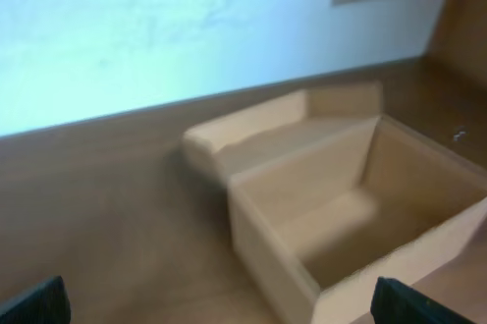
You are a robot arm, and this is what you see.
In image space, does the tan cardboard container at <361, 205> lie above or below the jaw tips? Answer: above
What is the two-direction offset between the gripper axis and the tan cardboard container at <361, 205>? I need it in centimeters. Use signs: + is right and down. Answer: 16.9, 12.6
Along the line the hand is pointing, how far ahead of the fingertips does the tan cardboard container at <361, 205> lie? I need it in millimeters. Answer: 271
